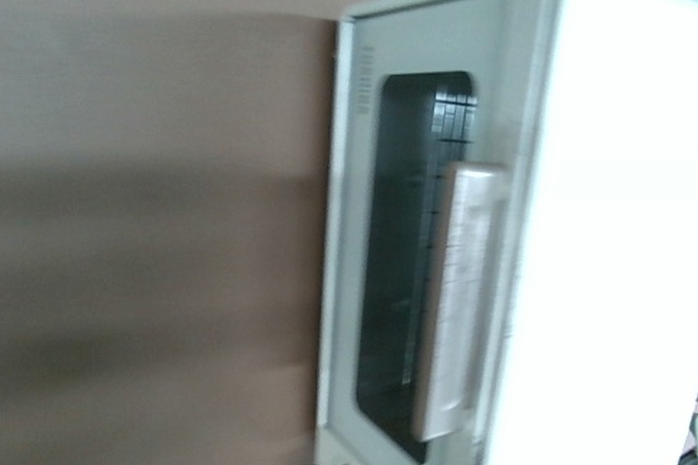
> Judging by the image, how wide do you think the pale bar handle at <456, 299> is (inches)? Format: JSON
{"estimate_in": 1.0}
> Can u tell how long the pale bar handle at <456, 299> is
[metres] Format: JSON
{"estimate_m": 0.132}
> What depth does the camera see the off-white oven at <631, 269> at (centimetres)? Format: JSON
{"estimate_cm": 28.9}
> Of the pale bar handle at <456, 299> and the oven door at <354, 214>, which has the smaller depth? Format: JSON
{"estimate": "pale bar handle"}
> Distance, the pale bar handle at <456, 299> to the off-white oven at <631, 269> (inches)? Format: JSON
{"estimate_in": 4.1}
